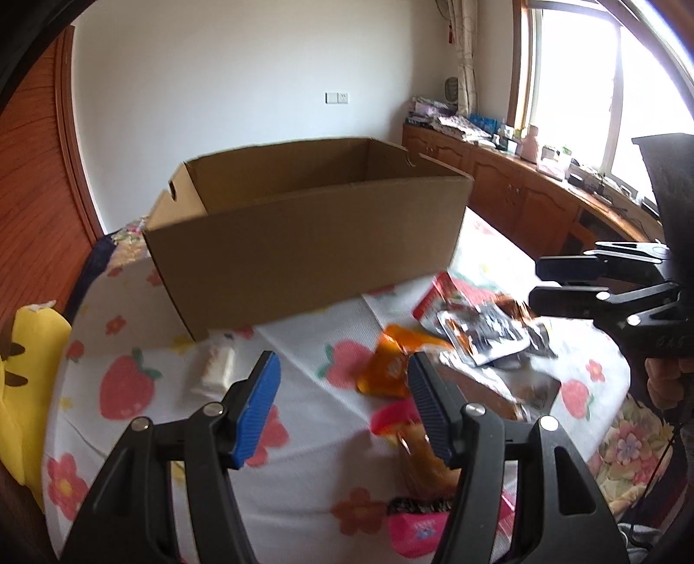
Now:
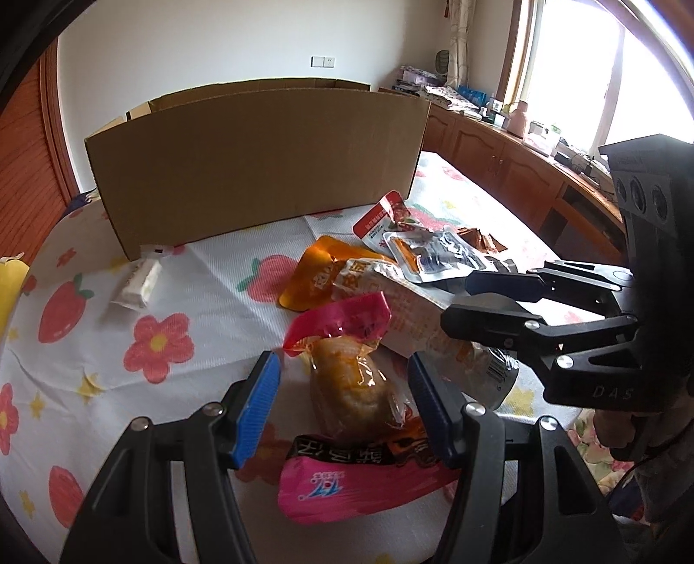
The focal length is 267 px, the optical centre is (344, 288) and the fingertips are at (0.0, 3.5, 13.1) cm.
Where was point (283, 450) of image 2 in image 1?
[379, 508]
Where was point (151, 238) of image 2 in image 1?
[219, 323]
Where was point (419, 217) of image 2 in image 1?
[462, 288]
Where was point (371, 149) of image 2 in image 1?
[423, 232]
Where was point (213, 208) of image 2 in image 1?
[281, 297]
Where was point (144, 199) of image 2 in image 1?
[213, 291]
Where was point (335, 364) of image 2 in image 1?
[423, 447]
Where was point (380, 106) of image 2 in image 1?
[429, 192]
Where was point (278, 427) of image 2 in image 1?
[371, 491]
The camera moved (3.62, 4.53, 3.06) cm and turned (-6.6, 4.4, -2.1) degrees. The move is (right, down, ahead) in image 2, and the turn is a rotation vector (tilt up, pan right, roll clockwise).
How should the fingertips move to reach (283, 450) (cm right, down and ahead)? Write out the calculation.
In image 1: (379, 508)
Lens distortion: too large to triangulate
Depth ≈ 11.2 cm
Right of the camera ≈ -3.0 cm
Down from the camera ≈ 8.0 cm
Offset = (right, down, depth) - fingertips = (-3.0, 8.0, 11.2) - (0.0, 3.5, 13.1) = (-3.0, 4.5, -1.9) cm
If I closed now, would that point be between the fingertips? no
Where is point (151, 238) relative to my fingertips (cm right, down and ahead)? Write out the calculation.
In image 1: (219, 323)
Lens distortion: too large to triangulate
Depth ≈ 18.3 cm
Right of the camera ≈ -16.6 cm
Down from the camera ≈ -4.3 cm
Offset = (right, down, depth) - fingertips = (-16.6, -4.3, 18.3) - (0.0, 3.5, 13.1) = (-16.6, -7.8, 5.2) cm
If I closed now, would that point be between the fingertips? no
